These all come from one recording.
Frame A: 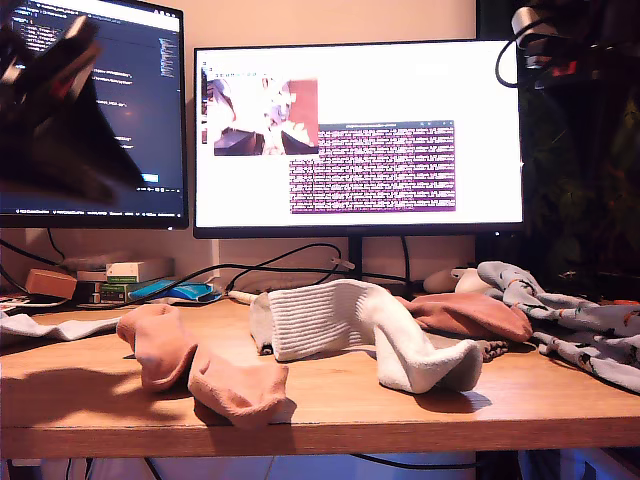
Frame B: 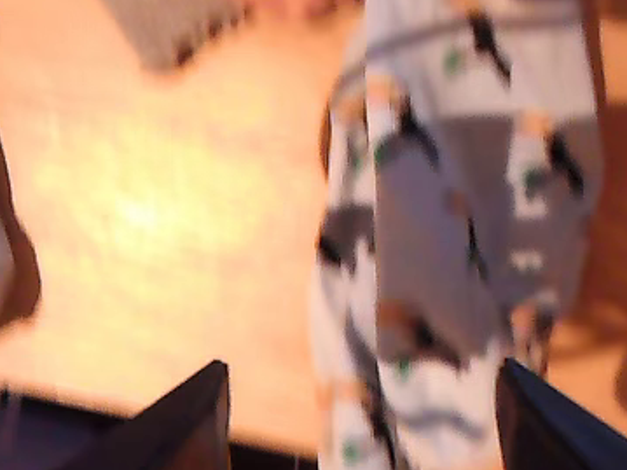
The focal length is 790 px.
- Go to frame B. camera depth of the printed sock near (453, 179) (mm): 224
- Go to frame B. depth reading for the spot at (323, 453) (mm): 252
